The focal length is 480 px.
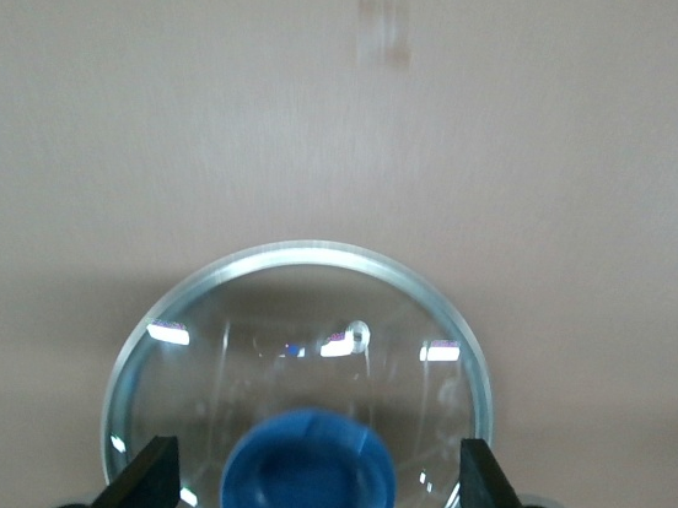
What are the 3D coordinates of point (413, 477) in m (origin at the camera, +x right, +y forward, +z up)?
(0.035, 0.221, -0.107)

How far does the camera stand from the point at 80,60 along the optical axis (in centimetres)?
19.6

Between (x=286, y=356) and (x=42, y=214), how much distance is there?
0.117 meters

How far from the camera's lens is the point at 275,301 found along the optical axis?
20.9cm

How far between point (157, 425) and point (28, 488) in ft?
0.200

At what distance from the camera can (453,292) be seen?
217mm

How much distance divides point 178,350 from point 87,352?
0.038m

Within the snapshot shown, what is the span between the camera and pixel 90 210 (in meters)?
0.200

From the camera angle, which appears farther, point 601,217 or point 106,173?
point 601,217

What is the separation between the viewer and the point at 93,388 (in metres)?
0.205

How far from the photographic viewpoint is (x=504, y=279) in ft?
0.720

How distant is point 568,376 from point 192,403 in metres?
0.177

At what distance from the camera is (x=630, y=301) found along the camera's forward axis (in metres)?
0.227

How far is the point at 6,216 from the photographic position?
19.7 cm

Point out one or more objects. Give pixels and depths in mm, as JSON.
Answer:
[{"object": "knob", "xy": [308, 481], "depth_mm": 175}]

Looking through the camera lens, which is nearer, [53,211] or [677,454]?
[53,211]

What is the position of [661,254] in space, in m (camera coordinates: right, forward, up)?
(0.157, 0.227, 0.000)
